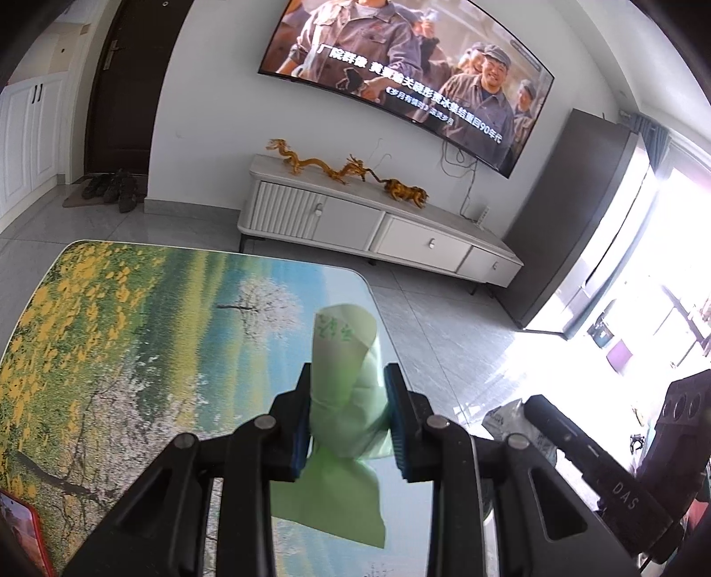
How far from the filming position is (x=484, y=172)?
146.3cm

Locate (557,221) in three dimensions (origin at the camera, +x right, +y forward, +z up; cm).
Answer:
(142.7, 143.8, 53.9)

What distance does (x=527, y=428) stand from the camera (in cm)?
12.8

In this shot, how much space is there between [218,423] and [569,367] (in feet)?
7.908

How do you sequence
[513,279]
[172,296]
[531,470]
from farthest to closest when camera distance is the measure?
1. [513,279]
2. [172,296]
3. [531,470]

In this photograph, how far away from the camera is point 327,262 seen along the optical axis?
54.99 inches

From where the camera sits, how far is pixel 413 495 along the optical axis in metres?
0.233

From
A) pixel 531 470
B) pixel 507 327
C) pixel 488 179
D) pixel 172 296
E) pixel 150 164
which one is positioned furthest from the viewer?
pixel 507 327

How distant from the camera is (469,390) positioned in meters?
1.073

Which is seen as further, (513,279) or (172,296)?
(513,279)

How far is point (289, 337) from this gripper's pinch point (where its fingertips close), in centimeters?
22.9

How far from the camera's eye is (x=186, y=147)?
1009mm

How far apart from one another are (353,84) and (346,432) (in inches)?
52.19

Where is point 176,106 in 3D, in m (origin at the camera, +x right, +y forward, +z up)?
(-0.838, 0.850, 0.918)

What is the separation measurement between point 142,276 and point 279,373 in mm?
253

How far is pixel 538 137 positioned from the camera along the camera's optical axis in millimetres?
1331

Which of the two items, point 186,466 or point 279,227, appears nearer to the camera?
point 186,466

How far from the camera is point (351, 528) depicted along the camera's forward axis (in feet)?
0.241

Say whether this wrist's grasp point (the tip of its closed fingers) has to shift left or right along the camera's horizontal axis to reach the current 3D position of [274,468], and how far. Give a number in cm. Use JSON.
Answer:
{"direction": "left", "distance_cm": 2.0}

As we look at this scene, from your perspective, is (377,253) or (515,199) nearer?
(377,253)

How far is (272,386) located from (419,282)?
1.435 m

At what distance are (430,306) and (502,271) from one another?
2.252ft

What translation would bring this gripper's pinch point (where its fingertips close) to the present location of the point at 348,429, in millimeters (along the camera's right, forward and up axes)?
(-1, -53, -6)

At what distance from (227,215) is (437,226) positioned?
1115 mm

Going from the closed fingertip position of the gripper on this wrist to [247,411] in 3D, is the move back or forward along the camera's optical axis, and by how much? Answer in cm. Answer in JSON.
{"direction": "forward", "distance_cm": 11.9}

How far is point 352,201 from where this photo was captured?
114.1 cm

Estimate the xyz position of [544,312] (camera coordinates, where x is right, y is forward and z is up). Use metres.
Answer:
(1.400, 1.624, -0.100)
